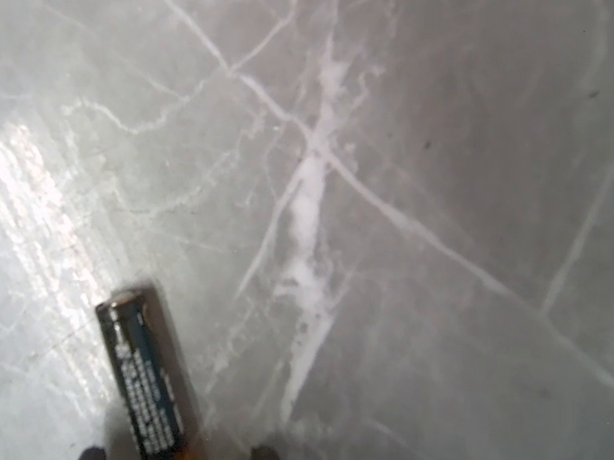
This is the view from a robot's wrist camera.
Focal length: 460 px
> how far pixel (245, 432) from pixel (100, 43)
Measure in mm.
~81 mm
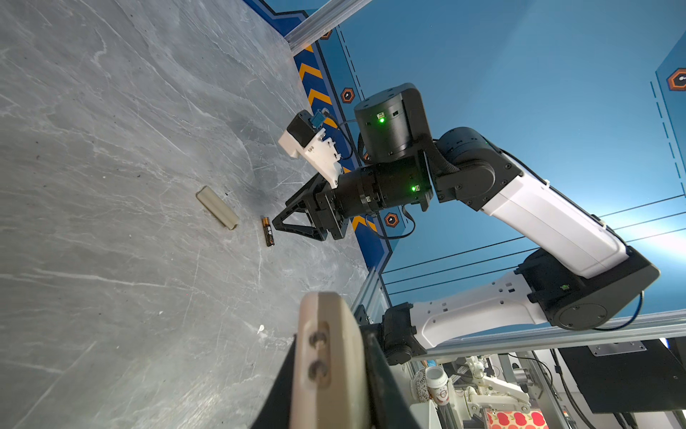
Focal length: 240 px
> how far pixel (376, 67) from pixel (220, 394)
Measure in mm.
~779 mm
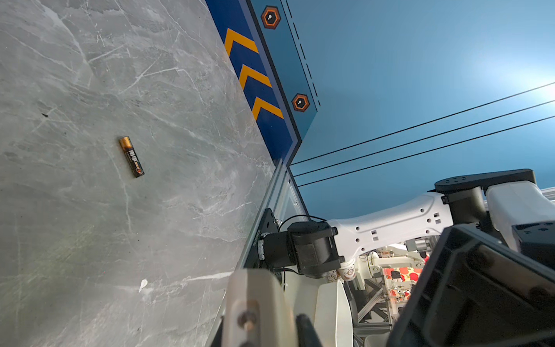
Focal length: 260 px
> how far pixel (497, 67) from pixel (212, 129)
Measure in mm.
~607 mm
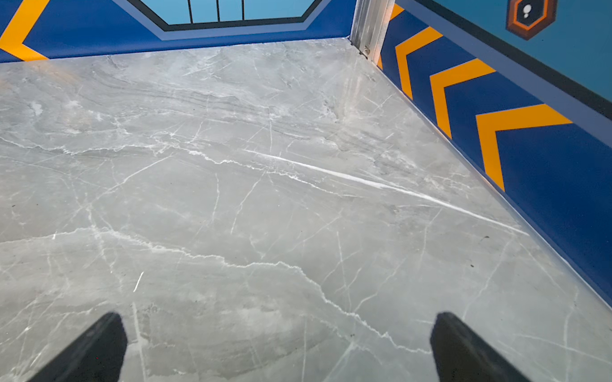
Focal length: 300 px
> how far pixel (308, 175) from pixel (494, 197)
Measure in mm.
~155 mm
